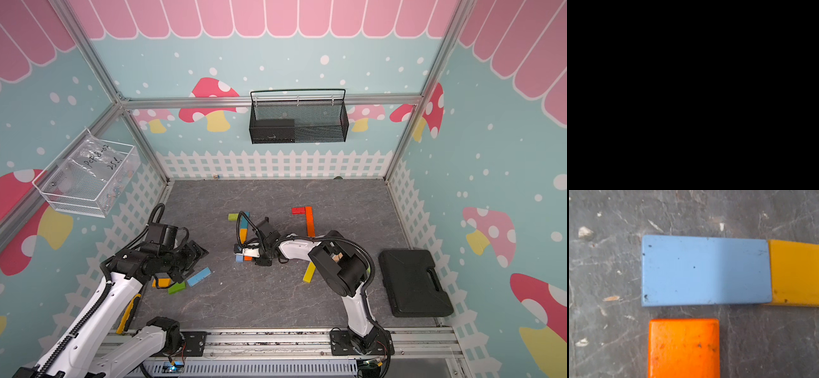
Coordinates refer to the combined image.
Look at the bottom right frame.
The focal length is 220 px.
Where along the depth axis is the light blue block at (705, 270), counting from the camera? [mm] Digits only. 99
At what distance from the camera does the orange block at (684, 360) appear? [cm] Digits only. 8.7
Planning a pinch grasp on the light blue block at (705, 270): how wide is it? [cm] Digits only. 2.8
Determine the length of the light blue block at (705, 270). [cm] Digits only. 5.9
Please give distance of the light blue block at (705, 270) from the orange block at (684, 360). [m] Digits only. 0.037
